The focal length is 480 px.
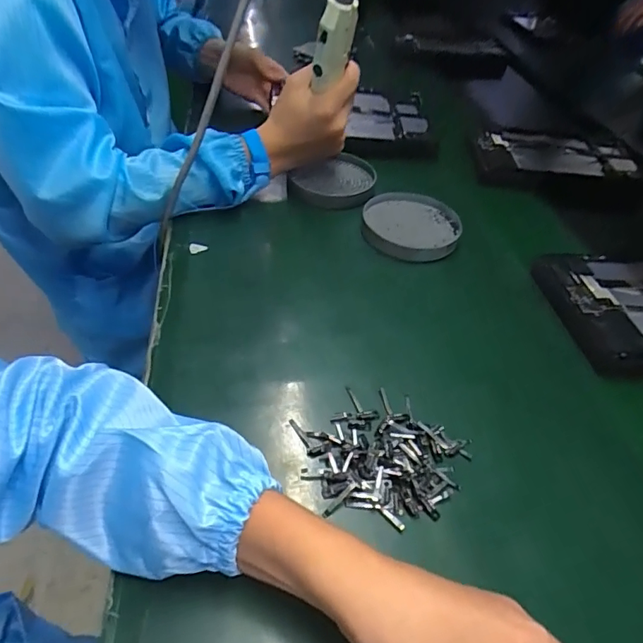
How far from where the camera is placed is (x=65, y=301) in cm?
70.0

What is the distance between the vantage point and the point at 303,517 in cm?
24.9

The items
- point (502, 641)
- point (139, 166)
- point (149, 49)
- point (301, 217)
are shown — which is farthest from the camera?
point (149, 49)

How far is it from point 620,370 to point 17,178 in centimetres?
61.9

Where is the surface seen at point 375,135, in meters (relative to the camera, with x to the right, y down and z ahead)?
(0.079, -0.273, 0.710)

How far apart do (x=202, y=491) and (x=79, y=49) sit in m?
0.477

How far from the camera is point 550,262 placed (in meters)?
0.527

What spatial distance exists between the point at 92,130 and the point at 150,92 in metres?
0.231

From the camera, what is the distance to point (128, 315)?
0.730 m

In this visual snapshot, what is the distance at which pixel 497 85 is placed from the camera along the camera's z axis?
1.096 meters

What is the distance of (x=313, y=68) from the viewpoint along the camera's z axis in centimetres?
52.1

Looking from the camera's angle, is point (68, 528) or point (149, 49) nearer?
point (68, 528)

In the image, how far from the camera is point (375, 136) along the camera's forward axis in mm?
710

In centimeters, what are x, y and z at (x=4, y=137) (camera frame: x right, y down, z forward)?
(-31.8, -18.4, 47.8)

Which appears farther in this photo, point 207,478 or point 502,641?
point 207,478

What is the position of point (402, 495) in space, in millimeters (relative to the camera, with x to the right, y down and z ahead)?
(56, 120, 330)

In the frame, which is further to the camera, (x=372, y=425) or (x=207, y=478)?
(x=372, y=425)

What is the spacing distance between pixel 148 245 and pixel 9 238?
178mm

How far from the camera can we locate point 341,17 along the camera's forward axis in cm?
47.0

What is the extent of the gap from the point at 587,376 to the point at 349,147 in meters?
0.428

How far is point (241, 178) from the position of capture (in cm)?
56.2

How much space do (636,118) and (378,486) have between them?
4.309 ft

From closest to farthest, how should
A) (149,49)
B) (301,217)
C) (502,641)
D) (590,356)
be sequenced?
1. (502,641)
2. (590,356)
3. (301,217)
4. (149,49)
